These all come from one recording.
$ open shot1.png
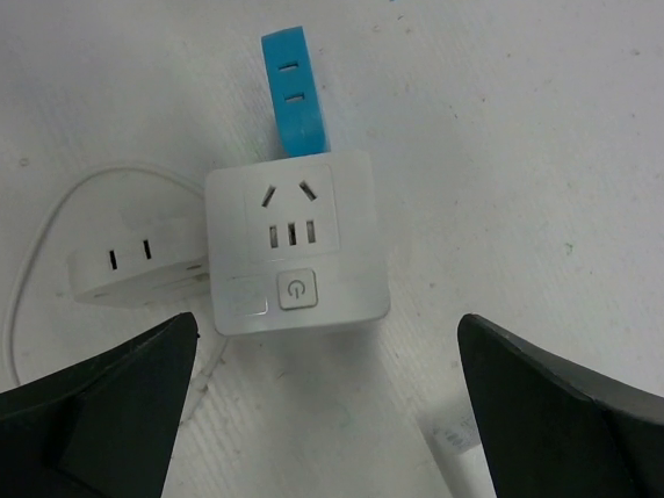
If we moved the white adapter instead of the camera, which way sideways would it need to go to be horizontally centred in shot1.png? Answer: Right.
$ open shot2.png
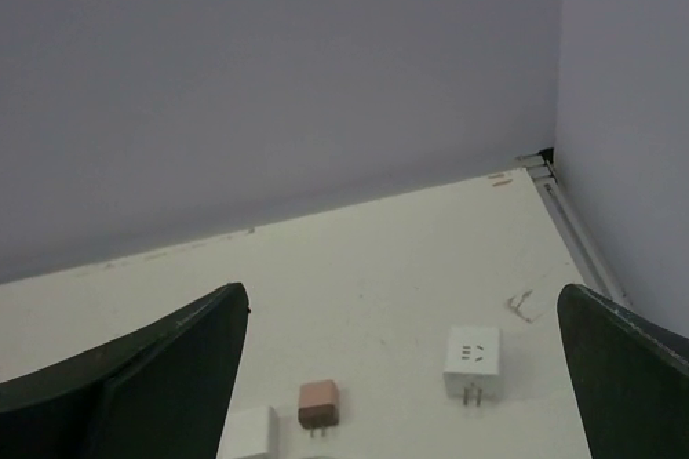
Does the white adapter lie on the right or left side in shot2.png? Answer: Right.
